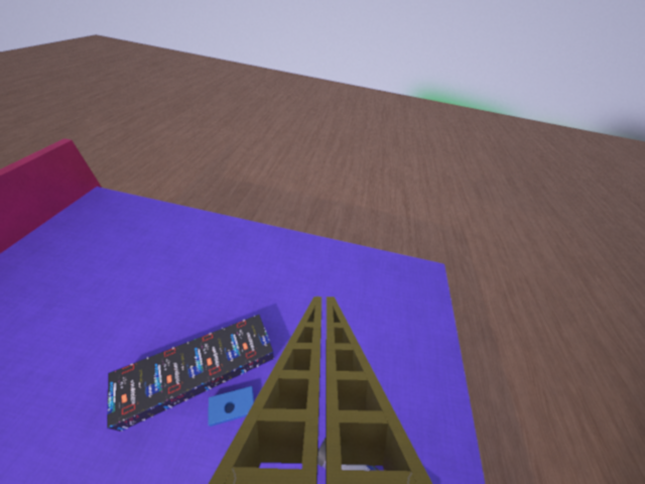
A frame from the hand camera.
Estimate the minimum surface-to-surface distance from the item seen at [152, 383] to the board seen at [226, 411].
Approx. 1.5 centimetres.
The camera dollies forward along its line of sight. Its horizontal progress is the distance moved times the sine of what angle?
Approx. 43°.
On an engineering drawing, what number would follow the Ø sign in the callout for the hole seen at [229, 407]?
Approx. 1.5 centimetres.
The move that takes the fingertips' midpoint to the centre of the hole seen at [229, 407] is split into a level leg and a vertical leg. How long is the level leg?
Approx. 10.1 centimetres.
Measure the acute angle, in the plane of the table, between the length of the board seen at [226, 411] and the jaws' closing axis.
Approx. 16°.
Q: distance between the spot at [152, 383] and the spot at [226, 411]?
Approx. 11.6 centimetres.
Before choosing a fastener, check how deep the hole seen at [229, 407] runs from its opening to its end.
Approx. 1.5 centimetres.
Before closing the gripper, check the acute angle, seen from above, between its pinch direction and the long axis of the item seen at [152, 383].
Approx. 29°.
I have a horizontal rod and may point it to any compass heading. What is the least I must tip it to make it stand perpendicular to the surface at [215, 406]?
Approx. 90°.
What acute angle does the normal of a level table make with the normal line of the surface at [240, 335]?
Approx. 0°.
